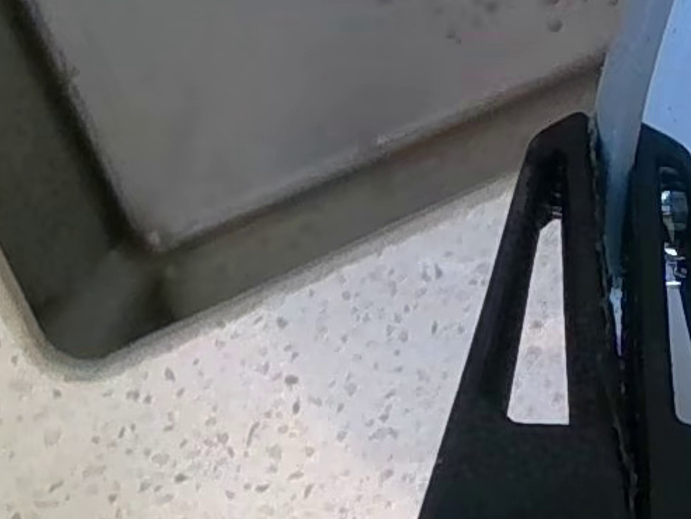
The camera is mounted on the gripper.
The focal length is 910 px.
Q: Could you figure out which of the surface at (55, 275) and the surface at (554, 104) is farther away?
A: The surface at (554, 104)
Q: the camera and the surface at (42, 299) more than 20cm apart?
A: Yes
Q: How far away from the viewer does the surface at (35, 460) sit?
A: Roughly 29.4cm
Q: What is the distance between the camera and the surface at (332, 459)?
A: Roughly 30.6cm
